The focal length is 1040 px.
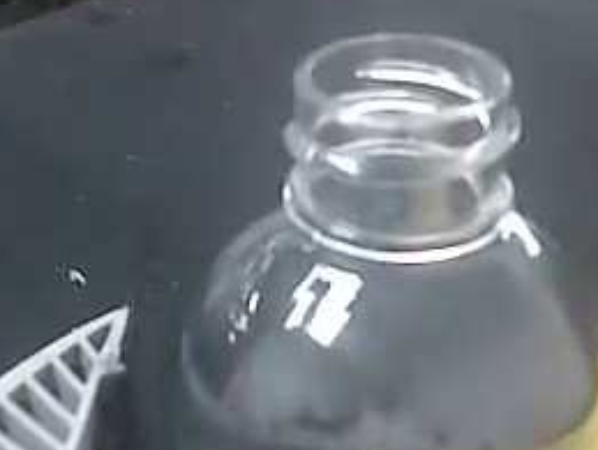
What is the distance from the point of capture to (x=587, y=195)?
0.285 metres

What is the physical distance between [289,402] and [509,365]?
0.023m

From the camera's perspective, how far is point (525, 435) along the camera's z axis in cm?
11.0

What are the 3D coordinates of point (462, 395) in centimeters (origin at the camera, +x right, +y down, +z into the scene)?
(1.7, 1.7, 10.9)

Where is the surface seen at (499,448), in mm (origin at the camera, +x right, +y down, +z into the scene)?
(21, 23, 110)

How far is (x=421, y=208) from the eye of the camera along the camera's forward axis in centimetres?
10.2

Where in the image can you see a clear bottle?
(389, 361)

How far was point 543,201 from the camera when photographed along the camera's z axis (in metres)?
0.280

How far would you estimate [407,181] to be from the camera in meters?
0.101

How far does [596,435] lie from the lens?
111mm

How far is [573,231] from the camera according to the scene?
27.0 cm

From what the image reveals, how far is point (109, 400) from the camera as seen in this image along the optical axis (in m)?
0.114
